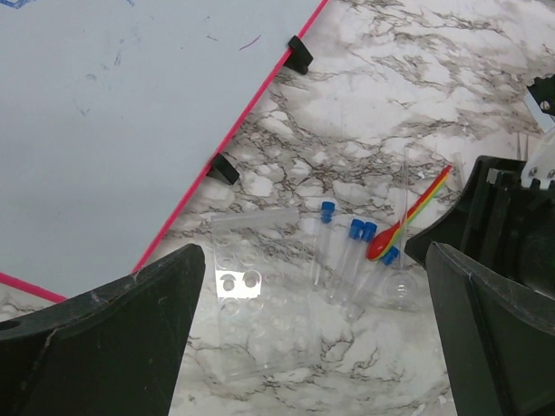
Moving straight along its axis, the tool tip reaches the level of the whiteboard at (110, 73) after 7 in.
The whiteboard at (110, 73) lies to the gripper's left.
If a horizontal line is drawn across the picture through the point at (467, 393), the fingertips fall above it.
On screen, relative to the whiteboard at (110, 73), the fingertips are lower.
